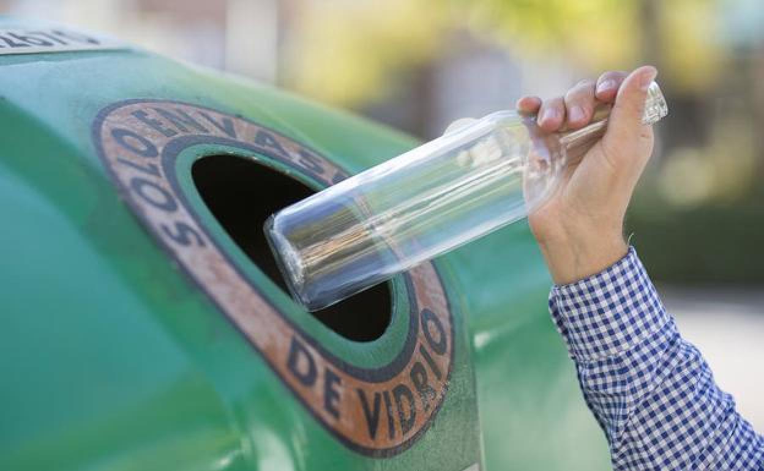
Estimate the camera's range to the shirt cuff.
Answer: approx. 4.5 ft
How far does the oval label on bin extend at its longest?
Answer: approx. 1.0 ft
The clear glass bottle, length end to end?
Answer: approx. 1.0 ft
